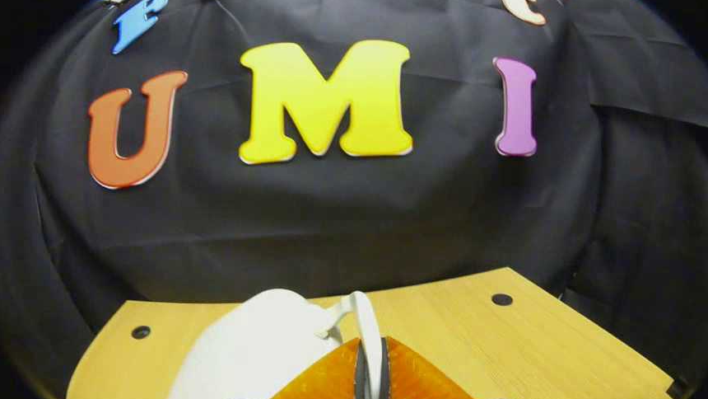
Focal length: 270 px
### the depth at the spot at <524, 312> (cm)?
42.8 centimeters

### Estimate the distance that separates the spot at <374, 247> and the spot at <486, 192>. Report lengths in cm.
31.7 centimeters

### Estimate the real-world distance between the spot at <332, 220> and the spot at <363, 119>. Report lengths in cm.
24.3 centimeters

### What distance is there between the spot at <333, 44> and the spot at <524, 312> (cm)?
77.7 centimeters

